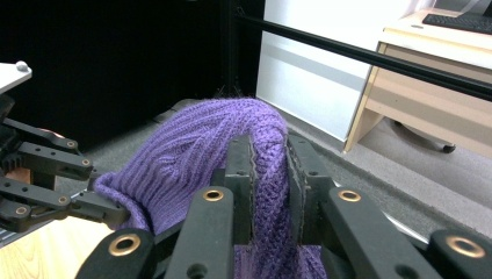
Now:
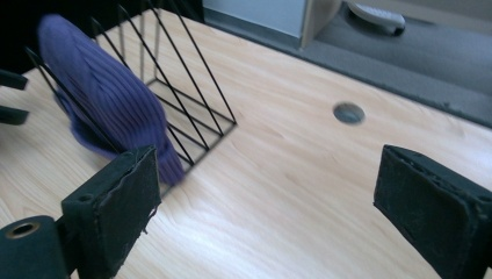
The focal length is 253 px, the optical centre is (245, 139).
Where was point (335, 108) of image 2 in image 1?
out of view
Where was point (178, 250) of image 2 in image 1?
out of view
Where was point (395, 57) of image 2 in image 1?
[444, 176]
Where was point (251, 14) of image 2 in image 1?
[299, 111]
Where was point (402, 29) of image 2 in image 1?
[452, 148]
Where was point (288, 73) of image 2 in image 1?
hidden
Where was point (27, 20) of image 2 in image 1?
[106, 97]
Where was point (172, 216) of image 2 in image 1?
out of view
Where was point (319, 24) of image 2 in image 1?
[365, 130]
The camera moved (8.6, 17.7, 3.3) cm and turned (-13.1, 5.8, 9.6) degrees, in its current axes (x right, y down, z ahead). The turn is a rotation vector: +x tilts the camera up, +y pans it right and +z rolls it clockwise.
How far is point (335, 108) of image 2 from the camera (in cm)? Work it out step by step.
Same point in image 1: out of view, so can't triangulate
Estimated depth ≈ 40.8 cm
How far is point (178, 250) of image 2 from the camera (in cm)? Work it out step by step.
Same point in image 1: out of view, so can't triangulate
Estimated depth ≈ 27.8 cm
